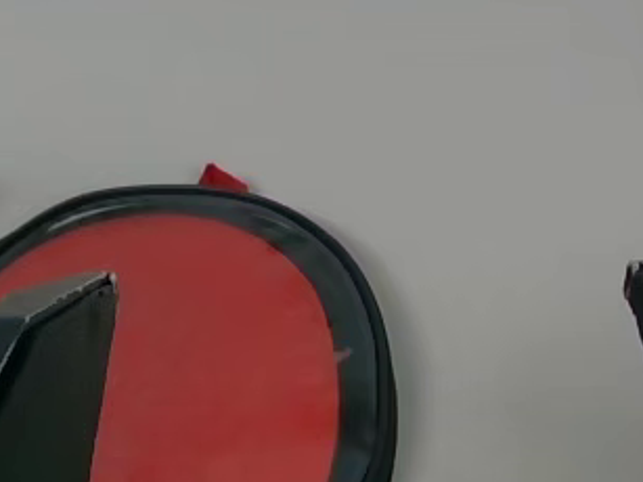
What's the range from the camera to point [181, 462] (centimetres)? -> The depth is 26.6 cm.
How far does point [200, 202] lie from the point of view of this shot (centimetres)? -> It's roughly 32.7 cm from the lens.
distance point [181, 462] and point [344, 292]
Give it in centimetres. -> I get 8.2 cm.
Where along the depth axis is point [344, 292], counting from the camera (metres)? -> I'd say 0.299 m.
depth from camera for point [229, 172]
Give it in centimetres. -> Its depth is about 35.1 cm.
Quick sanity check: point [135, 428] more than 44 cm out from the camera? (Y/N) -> N
